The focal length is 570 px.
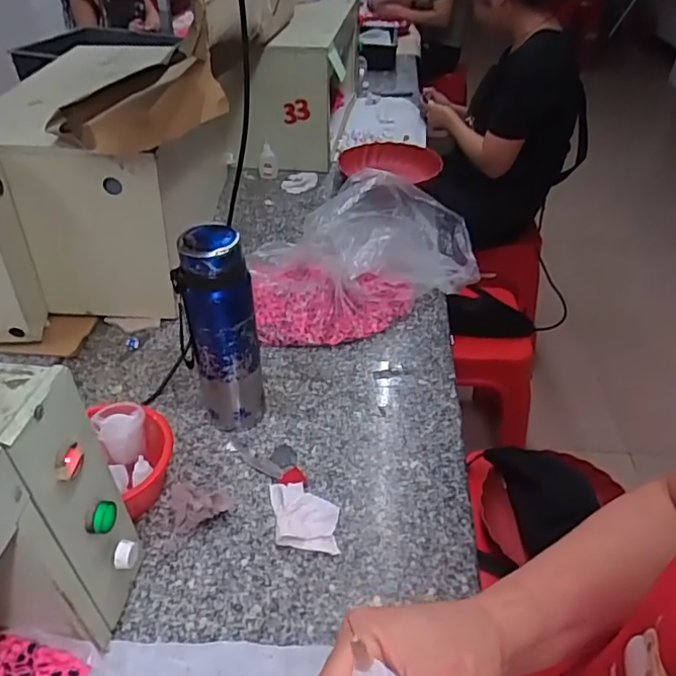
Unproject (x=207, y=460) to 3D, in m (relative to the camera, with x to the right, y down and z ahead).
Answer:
(-0.166, 0.157, 0.728)

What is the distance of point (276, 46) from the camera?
4.031 ft

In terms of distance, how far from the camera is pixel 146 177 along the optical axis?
2.602ft

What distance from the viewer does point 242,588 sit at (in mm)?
599

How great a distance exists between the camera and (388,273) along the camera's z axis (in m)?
0.96

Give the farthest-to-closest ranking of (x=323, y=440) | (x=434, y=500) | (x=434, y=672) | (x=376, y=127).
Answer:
(x=376, y=127) → (x=323, y=440) → (x=434, y=500) → (x=434, y=672)

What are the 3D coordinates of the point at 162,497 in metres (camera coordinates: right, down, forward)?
(-0.211, 0.192, 0.685)

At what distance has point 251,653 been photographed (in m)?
0.54

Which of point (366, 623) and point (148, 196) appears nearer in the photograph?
point (366, 623)

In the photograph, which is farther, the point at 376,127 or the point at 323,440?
the point at 376,127

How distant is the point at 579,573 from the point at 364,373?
0.54 meters

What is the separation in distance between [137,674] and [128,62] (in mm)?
1101

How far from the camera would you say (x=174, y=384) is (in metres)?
0.84

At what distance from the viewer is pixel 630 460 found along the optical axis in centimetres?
169.1

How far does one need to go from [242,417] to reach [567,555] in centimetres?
48.2

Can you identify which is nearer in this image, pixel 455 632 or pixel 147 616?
pixel 455 632

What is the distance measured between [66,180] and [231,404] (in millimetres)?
394

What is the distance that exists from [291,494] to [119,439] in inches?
8.33

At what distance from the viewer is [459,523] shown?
0.66m

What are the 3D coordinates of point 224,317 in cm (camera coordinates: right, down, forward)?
(-12.9, -2.3, 64.4)

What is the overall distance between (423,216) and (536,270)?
2.357ft

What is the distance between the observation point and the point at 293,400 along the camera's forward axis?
808 mm

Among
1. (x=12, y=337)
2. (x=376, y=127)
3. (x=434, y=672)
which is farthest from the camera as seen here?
(x=376, y=127)
